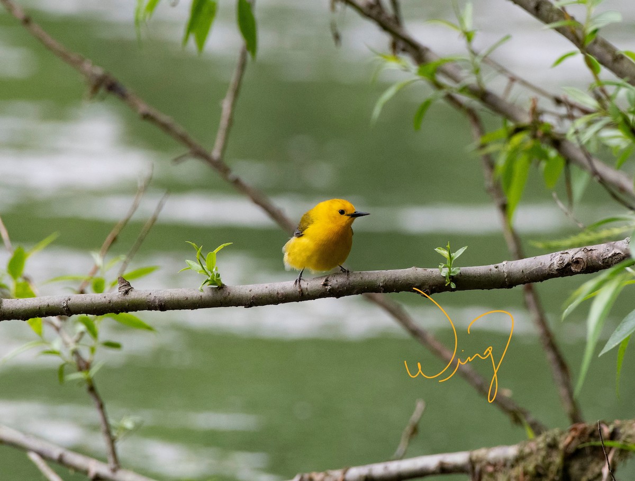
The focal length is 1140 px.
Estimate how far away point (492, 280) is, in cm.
75.6
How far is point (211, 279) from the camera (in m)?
0.773
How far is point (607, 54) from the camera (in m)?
0.909
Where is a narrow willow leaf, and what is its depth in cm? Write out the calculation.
Position in the image: (597, 322)
Opposite edges: (574, 393), (620, 275)
Apparent size = √((620 − 574)² + (393 − 275)²) = 127 px
True size ≈ 7.5 cm
Depth = focal length × true size / apparent size = 1140 × 7.5 / 127 = 67.3 cm
